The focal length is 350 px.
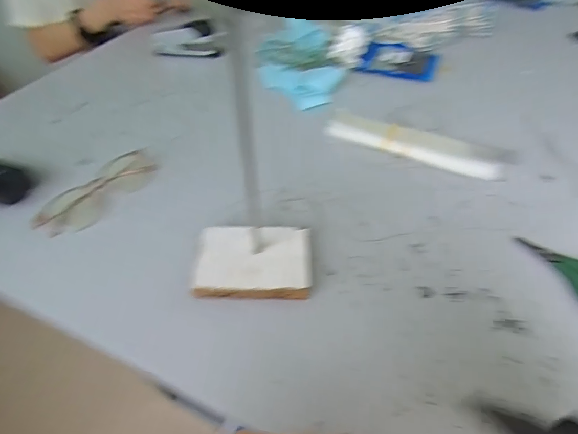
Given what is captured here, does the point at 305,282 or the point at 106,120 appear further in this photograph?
the point at 106,120

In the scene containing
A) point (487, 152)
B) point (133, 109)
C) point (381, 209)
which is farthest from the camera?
point (133, 109)

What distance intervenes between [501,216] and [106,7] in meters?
0.78

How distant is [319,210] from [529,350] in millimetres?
214

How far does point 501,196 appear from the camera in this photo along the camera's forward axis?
0.38 metres

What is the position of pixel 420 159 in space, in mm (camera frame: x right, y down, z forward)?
(155, -68, 412)

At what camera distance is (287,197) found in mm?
385

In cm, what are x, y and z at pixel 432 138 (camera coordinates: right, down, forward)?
(17.5, -9.5, 42.7)

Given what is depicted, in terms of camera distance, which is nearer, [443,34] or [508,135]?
[508,135]

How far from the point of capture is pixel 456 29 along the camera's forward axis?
0.62 meters

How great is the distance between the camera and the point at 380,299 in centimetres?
30.0

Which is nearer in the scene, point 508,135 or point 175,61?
point 508,135

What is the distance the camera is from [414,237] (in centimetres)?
34.6

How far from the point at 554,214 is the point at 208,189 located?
37.9cm

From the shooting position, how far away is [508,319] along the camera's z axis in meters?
0.29

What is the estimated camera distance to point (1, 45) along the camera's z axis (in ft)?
3.91

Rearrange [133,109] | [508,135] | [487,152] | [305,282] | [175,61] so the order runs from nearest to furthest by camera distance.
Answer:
1. [305,282]
2. [487,152]
3. [508,135]
4. [133,109]
5. [175,61]

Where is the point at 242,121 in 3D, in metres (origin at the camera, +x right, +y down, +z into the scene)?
(-0.061, -0.124, 0.454)

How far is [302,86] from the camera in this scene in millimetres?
516

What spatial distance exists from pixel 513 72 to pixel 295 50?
35.9 cm

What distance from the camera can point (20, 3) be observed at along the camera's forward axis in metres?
0.71

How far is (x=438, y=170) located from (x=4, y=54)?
4.884 ft

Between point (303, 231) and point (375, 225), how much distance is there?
0.259 ft
